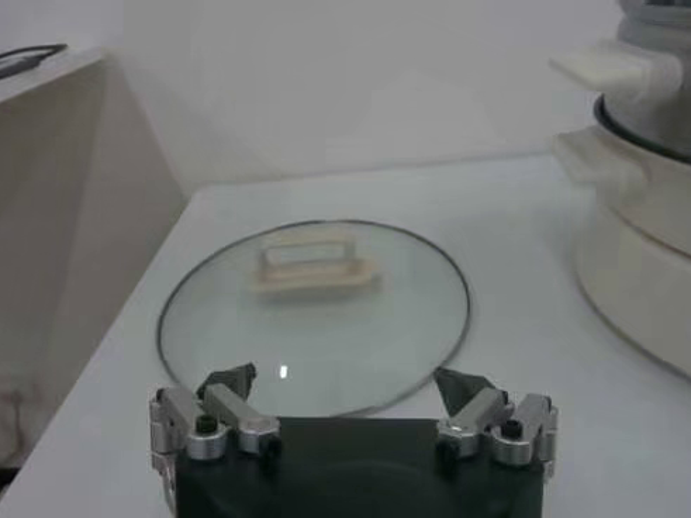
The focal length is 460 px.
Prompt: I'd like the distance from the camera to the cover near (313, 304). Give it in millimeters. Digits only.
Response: 419

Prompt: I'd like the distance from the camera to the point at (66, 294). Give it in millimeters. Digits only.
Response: 782

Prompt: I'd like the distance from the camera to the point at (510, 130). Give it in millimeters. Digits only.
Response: 624

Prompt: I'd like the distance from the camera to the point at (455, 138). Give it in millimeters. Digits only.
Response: 631

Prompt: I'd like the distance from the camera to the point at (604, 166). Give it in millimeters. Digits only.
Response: 295

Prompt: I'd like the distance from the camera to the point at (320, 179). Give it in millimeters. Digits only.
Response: 641

